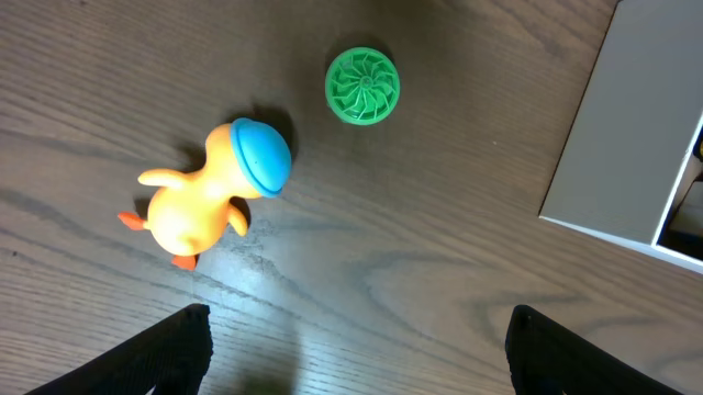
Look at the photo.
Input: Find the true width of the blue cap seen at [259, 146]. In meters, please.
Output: 0.03 m.
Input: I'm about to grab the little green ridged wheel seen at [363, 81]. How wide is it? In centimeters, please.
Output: 5 cm.
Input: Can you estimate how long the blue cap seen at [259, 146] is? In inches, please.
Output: 2 in.
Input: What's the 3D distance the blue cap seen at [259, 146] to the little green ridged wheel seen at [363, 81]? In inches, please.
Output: 3 in.
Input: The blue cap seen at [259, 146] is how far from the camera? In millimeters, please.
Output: 216 mm.
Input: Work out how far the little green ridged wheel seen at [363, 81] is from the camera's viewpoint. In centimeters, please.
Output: 24 cm.
